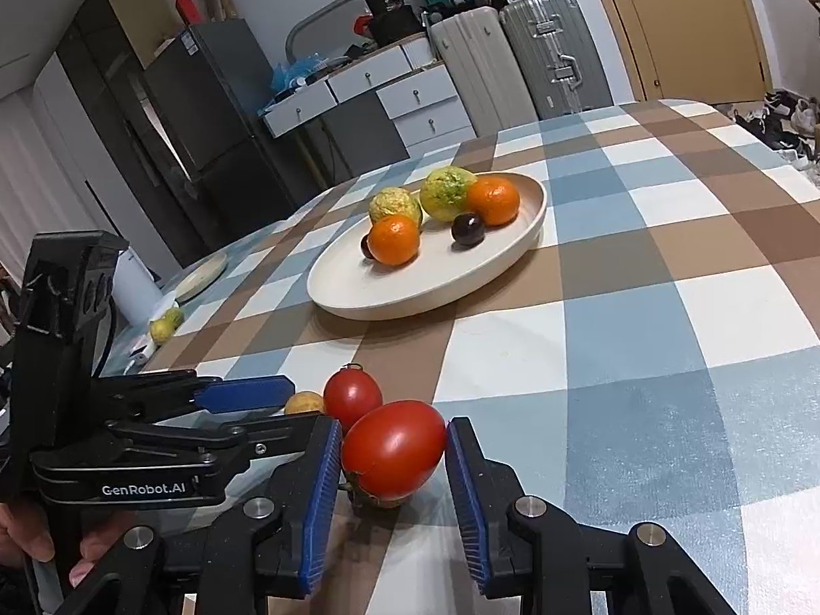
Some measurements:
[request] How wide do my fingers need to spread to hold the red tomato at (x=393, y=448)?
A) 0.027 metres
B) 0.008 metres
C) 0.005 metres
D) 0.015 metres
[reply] A
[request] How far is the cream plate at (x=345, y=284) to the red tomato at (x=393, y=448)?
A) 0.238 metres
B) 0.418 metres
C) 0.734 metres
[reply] A
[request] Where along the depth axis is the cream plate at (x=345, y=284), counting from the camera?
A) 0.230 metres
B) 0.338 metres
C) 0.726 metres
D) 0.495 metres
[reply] B
